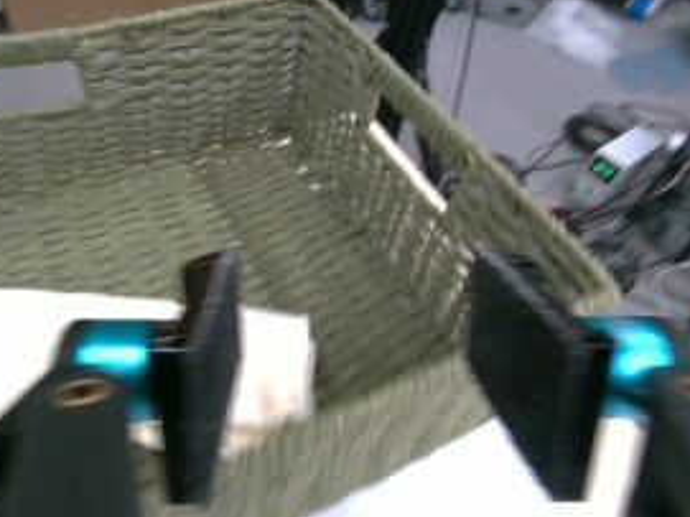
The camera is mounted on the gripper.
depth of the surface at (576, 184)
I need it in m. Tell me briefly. Seen from the camera, the surface at (576, 184) lies at a depth of 1.502 m.
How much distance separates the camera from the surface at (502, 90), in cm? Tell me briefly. From the viewpoint of this photo, the surface at (502, 90) is 186.4 cm away.
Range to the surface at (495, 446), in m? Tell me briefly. From the lens, the surface at (495, 446) is about 0.302 m away.
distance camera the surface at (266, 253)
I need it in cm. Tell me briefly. From the viewpoint of this photo, the surface at (266, 253) is 34.9 cm away.
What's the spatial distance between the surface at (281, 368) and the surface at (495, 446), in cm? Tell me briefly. The surface at (281, 368) and the surface at (495, 446) sit about 12.5 cm from each other.
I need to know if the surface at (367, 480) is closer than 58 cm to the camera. Yes.
